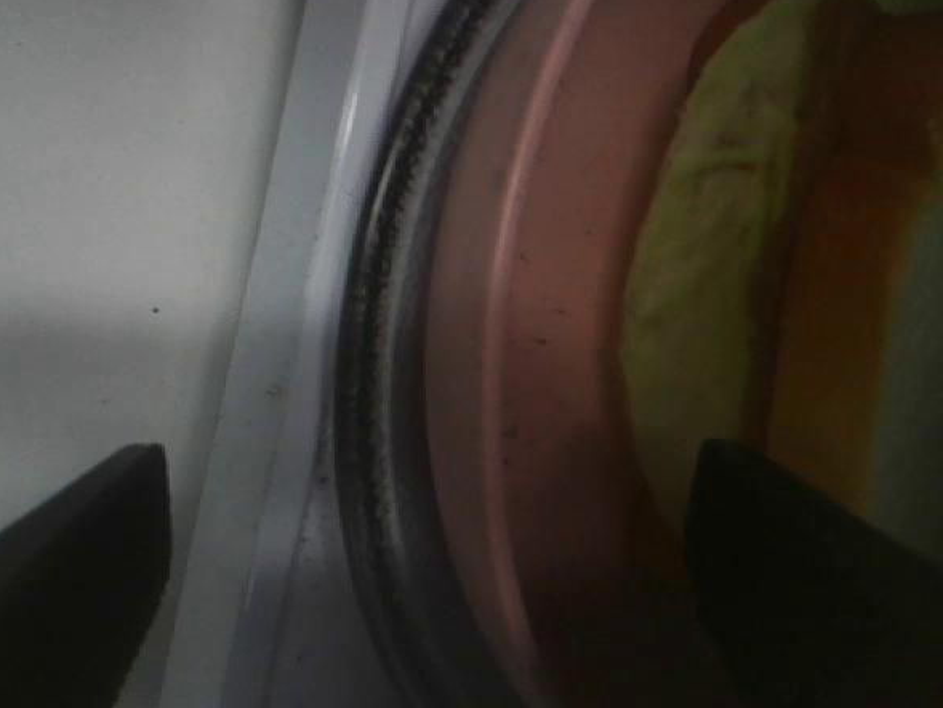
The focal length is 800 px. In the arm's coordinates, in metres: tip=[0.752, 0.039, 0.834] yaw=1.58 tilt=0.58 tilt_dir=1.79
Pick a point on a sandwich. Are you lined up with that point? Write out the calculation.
Sandwich: at (719, 308)
Going straight down, the gripper lands at: (431, 501)
Gap right in the image ~ 0.069 m
Gap up in the image ~ 0.019 m
Image right, in the arm's axes = (cos(yaw), sin(yaw)) = (cos(1.58), sin(1.58)) = (-0.009, 1.000)
Image up, in the arm's axes = (-sin(yaw), cos(yaw)) = (-1.000, -0.009)
Move = gap right * image right + gap up * image up = 0.069 * (-0.009, 1.000) + 0.019 * (-1.000, -0.009) = (-0.020, 0.069) m
New position = tip + move = (0.752, 0.039) + (-0.020, 0.069) = (0.732, 0.108) m
Distance to move = sqrt((-0.020)**2 + 0.069**2) = 0.072 m
Lined up (within 0.02 m)? 0.072 >= 0.02, so no
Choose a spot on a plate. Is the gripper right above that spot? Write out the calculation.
Plate: at (557, 341)
Going straight down, the gripper lands at: (431, 501)
Gap right in the image ~ 0.043 m
Gap up in the image ~ 0.013 m
Image right, in the arm's axes = (cos(yaw), sin(yaw)) = (cos(1.58), sin(1.58)) = (-0.009, 1.000)
Image up, in the arm's axes = (-sin(yaw), cos(yaw)) = (-1.000, -0.009)
Move = gap right * image right + gap up * image up = 0.043 * (-0.009, 1.000) + 0.013 * (-1.000, -0.009) = (-0.013, 0.043) m
New position = tip + move = (0.752, 0.039) + (-0.013, 0.043) = (0.739, 0.082) m
Distance to move = sqrt((-0.013)**2 + 0.043**2) = 0.045 m
Lined up (within 0.02 m)? 0.045 >= 0.02, so no
